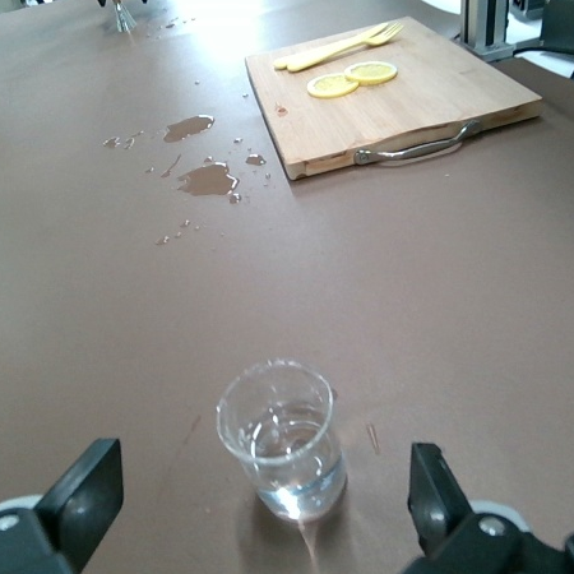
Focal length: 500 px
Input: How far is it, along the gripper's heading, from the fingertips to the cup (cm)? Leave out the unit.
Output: 9.8
